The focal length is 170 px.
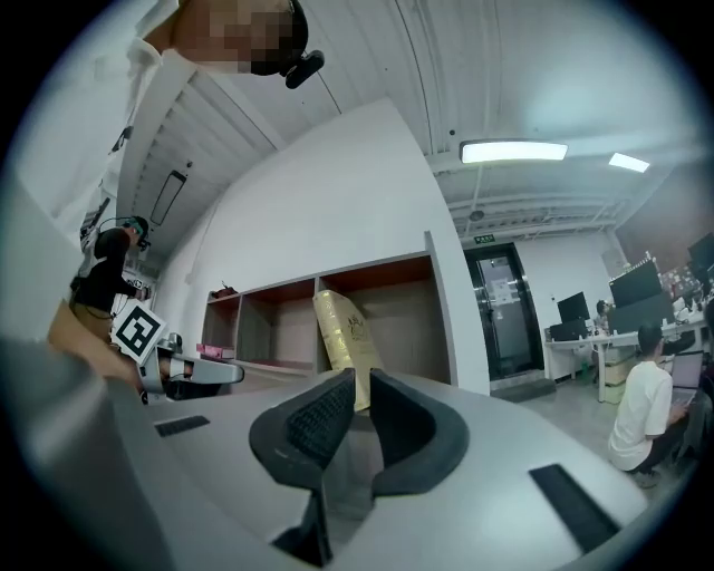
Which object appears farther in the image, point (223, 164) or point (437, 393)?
point (223, 164)

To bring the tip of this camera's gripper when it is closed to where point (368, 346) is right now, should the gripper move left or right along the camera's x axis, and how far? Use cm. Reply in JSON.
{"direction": "right", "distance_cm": 2.7}

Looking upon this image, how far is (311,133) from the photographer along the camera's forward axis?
3.666ft

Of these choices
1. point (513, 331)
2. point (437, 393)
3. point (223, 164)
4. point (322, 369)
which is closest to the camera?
point (437, 393)

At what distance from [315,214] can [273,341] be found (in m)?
0.54

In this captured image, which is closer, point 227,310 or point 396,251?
point 396,251

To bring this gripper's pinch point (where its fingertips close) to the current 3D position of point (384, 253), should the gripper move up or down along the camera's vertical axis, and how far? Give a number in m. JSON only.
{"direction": "up", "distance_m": 0.148}

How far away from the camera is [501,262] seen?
108.09 inches

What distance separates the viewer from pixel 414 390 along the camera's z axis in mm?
75

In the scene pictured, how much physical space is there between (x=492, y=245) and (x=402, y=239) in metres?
3.60

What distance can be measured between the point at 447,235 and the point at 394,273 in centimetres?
21.7

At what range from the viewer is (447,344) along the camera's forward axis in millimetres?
245

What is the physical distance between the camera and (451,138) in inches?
50.23

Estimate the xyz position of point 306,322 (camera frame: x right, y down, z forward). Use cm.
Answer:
(-17.2, 12.0, 51.9)

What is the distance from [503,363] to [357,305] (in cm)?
334.6

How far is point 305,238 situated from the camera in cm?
65.2

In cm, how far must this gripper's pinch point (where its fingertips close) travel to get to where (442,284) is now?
23.7

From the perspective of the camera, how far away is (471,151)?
101.9 centimetres

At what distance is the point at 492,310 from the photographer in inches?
102.42

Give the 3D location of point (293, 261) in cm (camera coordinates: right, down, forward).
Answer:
(-26.0, -9.4, 63.3)

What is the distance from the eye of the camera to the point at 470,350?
33.4 centimetres

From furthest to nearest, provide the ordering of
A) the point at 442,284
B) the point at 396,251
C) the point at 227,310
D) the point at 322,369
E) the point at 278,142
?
the point at 278,142 > the point at 227,310 > the point at 396,251 > the point at 322,369 > the point at 442,284

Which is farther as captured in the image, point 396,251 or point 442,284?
point 396,251

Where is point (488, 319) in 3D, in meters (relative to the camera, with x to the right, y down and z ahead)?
(2.320, 0.617, 2.595)

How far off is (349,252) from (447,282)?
31.1 cm

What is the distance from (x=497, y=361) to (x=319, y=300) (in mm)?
3433

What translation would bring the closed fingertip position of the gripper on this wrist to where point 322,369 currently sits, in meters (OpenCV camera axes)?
(-0.071, 0.124, 0.220)
